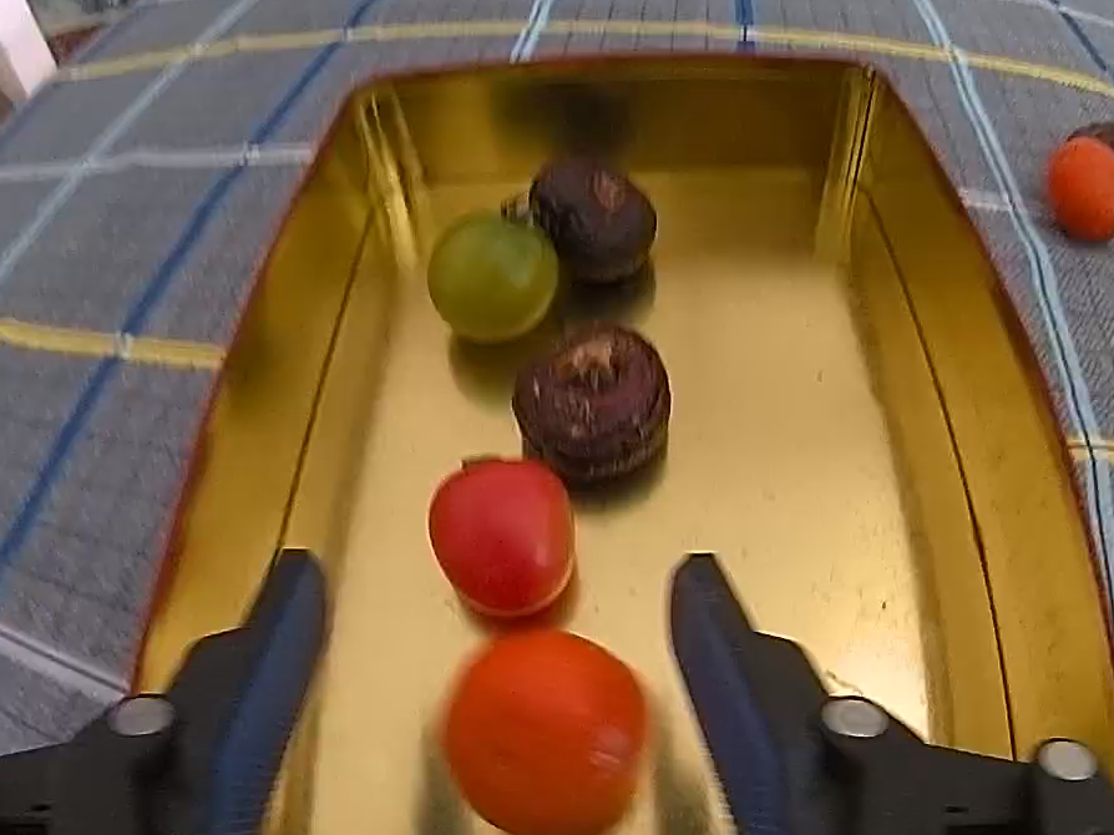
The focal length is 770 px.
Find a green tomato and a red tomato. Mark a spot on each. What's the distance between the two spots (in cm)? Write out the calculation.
Green tomato: at (492, 276), depth ≈ 19.9 cm
Red tomato: at (504, 552), depth ≈ 15.2 cm
Difference in the image plane ≈ 6.1 cm
Depth difference = 19.9 - 15.2 = 4.7 cm
Straight-line distance = sqrt(difference in the image plane^2 + depth difference^2) = sqrt(6.1^2 + 4.7^2) = 7.7 cm
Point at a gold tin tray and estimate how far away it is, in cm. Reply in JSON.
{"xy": [923, 298], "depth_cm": 19.0}
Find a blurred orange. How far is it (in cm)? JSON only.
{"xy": [547, 735], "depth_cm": 12.1}
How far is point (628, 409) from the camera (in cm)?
17.5
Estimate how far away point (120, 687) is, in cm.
16.5
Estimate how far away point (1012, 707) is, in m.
0.126
